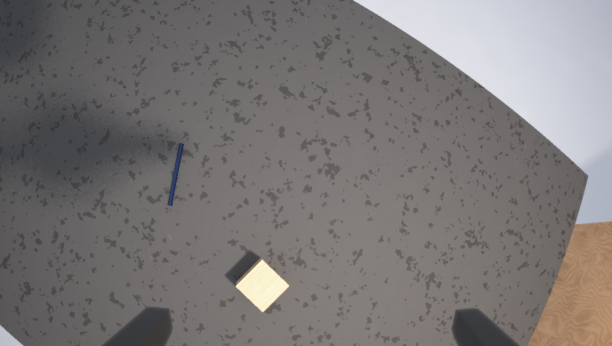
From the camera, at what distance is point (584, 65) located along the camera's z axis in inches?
50.30

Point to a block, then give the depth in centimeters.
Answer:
(261,285), 34.2 centimeters

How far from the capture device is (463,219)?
16.60 inches

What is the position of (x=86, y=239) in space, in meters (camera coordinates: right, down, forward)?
(-0.231, 0.071, 0.354)

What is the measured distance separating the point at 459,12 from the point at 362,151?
3.495 ft

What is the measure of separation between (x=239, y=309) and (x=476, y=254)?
277 millimetres

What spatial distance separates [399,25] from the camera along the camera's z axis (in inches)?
45.05

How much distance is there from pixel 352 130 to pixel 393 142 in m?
0.049

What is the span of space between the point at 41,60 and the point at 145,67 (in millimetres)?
144

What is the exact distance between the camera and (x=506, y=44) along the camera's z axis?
3.970 feet

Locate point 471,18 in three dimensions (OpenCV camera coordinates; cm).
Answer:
(59.1, -54.9, 120.1)

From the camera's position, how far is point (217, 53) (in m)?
0.408

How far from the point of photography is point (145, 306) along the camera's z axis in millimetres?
354

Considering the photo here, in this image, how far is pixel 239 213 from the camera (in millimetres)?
385

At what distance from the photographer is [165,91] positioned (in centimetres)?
39.2
